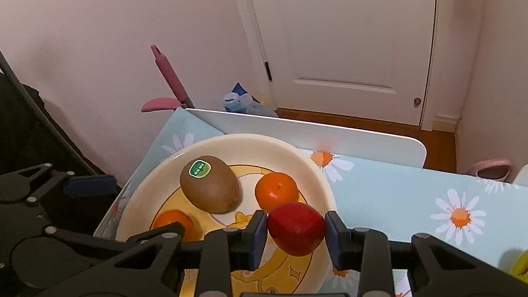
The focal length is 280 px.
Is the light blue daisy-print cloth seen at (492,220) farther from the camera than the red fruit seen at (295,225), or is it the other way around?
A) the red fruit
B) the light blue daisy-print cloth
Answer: B
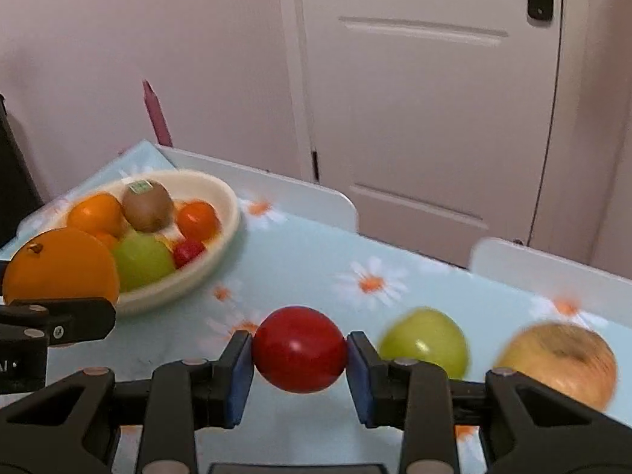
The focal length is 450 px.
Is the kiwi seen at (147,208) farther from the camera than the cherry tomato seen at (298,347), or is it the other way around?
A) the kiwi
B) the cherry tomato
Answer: A
